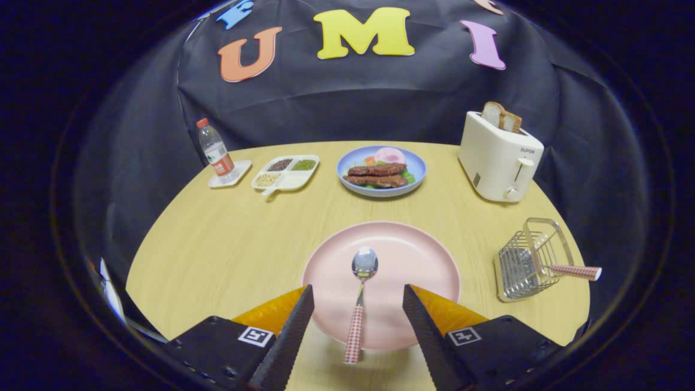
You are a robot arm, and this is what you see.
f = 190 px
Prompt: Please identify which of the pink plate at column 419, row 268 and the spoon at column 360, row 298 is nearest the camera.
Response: spoon

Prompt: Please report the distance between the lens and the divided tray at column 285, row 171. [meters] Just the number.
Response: 0.461

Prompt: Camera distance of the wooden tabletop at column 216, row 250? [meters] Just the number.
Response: 0.294

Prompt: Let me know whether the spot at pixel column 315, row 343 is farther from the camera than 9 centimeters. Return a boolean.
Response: true

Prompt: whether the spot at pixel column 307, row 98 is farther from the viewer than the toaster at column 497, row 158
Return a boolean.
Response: true

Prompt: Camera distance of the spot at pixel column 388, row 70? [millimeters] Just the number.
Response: 538

